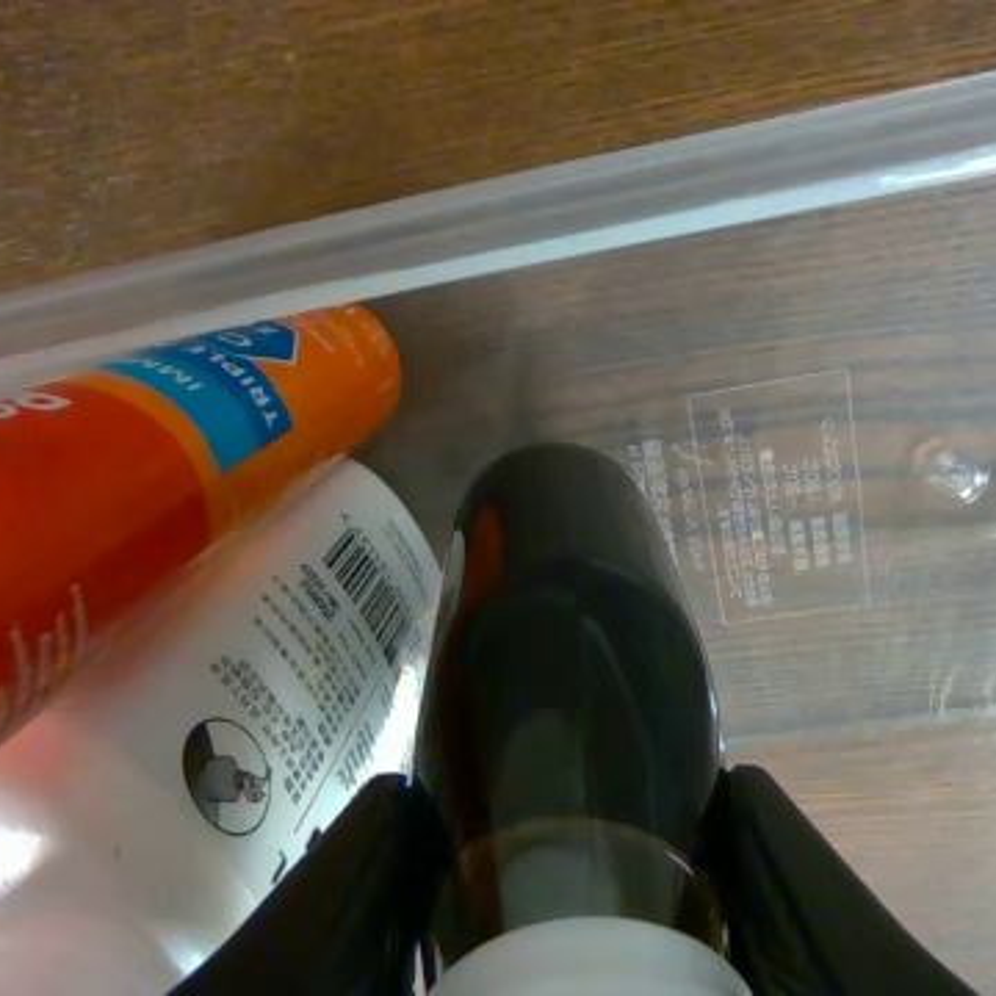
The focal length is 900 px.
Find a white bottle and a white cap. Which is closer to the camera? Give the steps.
White bottle: at (112, 842), depth ≈ 8.9 cm
White cap: at (579, 955), depth ≈ 6.4 cm
Compare the depths: 6.4 < 8.9
Closer to the camera: white cap
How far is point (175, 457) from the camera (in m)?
0.09
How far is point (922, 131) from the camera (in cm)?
15.0
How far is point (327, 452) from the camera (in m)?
0.14
